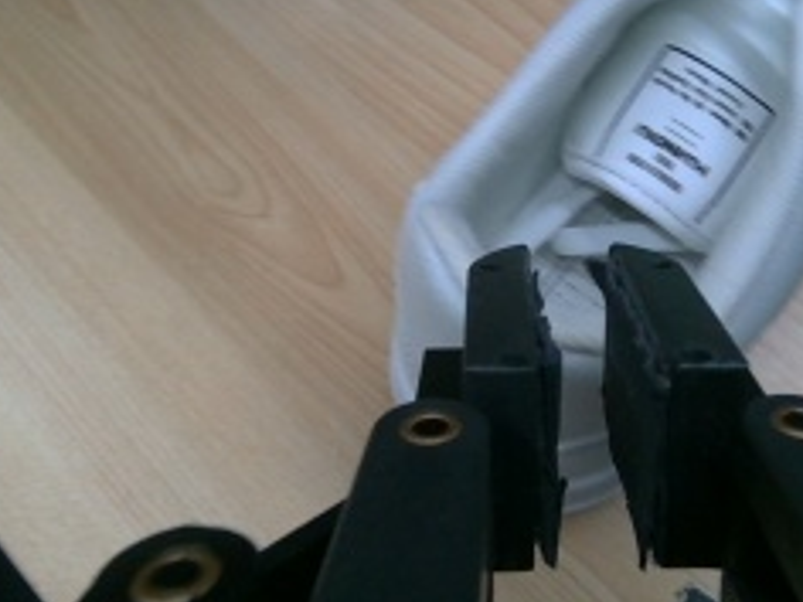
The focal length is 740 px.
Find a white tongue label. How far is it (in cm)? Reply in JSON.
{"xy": [689, 124], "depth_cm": 17.1}
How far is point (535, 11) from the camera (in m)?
0.292
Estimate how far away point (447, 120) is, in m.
0.269
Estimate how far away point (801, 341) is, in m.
0.239
